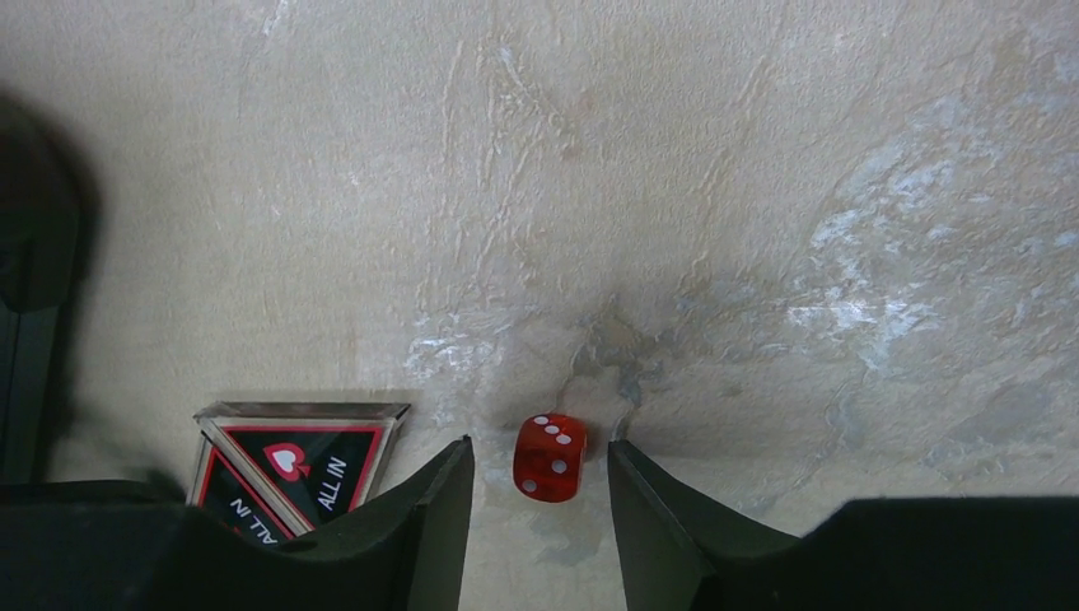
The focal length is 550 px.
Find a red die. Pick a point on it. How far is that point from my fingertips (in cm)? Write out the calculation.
Where the fingertips would meet: at (540, 449), depth ~ 14.6 cm
Red die: at (549, 455), depth ~ 14.3 cm
Ahead = object depth - fingertip depth = 14.3 - 14.6 = -0.3 cm
Right of the fingertips ~ 0.2 cm
Down from the fingertips ~ 0.1 cm
Straight-line distance = sqrt(ahead**2 + right**2 + down**2) = sqrt((-0.3)**2 + 0.2**2 + 0.1**2) = 0.4 cm
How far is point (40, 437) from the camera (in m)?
0.203
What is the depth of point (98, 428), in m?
0.196
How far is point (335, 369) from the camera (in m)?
0.167
